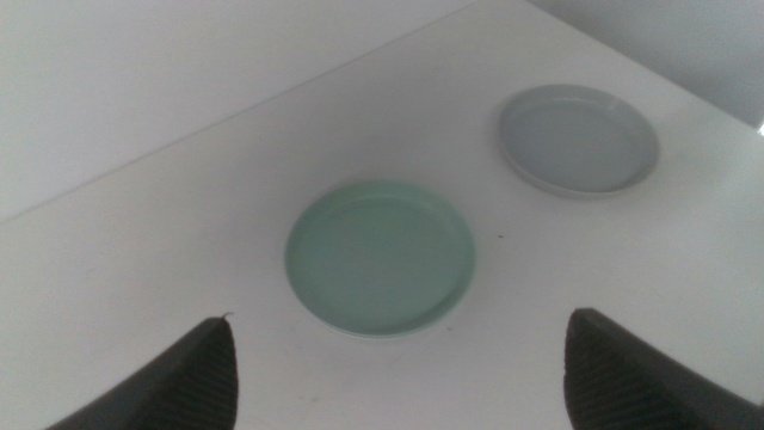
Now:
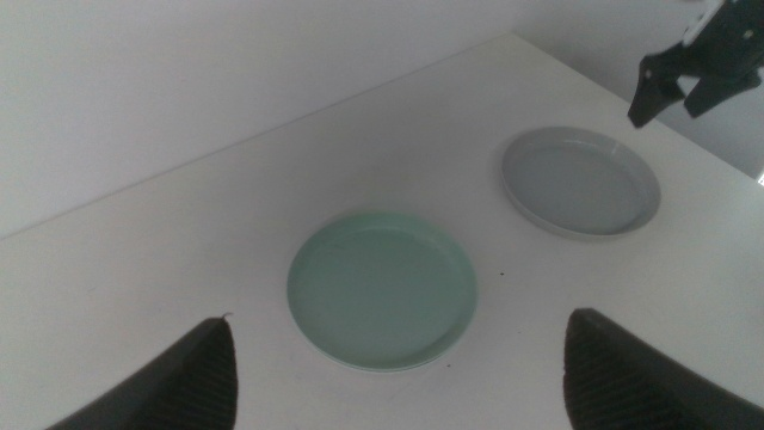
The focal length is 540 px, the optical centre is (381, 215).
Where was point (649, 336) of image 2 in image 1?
[650, 291]
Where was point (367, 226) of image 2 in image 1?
[362, 194]
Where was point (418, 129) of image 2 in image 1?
[411, 93]
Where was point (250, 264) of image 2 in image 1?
[247, 238]
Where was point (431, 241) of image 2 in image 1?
[428, 207]
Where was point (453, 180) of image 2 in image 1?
[448, 144]
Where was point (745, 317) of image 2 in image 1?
[746, 269]
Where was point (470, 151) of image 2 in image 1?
[466, 113]
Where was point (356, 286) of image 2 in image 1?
[354, 255]
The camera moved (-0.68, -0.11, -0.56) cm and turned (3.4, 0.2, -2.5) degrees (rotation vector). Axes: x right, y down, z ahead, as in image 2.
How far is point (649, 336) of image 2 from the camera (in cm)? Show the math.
In image 1: (650, 291)
Lens distortion: small
With the camera's turn undone = (650, 291) rotated by (-3.4, -0.2, 2.5) degrees = (646, 336)
Disparity in x = 646 - 649 = -3 px, too small to triangulate
Depth by eye ≈ 53.3 cm
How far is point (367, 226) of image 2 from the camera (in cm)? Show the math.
In image 1: (362, 194)
Lens distortion: small
With the camera's turn undone = (362, 194) rotated by (-3.4, -0.2, 2.5) degrees = (360, 225)
Disparity in x = 360 - 367 = -7 px, too small to triangulate
Depth by eye ≈ 61.6 cm
